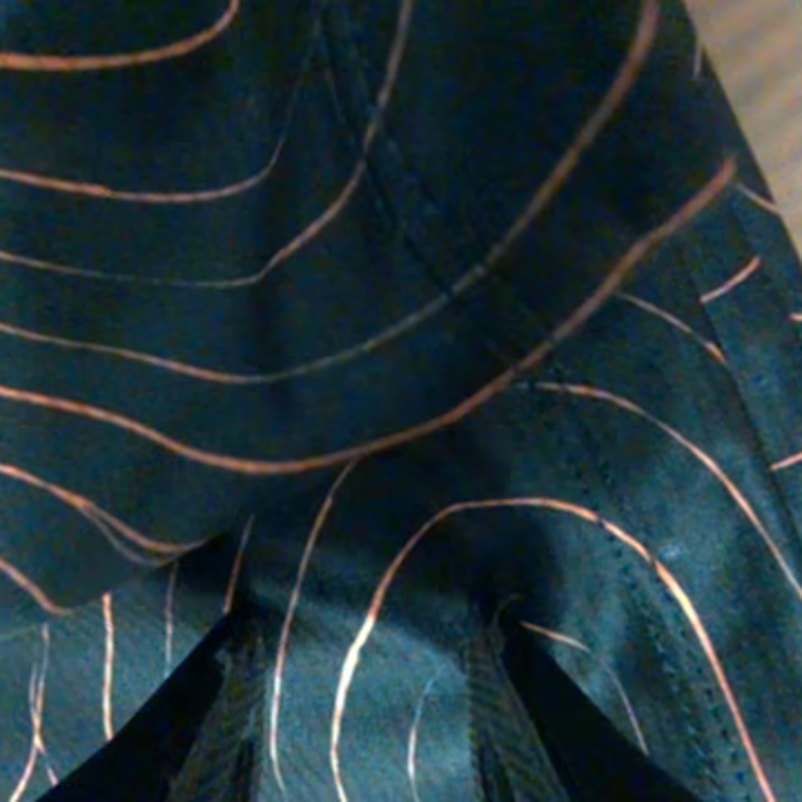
Operator: Are the gripper fingertips closer than 3 cm to the fabric at x=201, y=308?
Robot: no
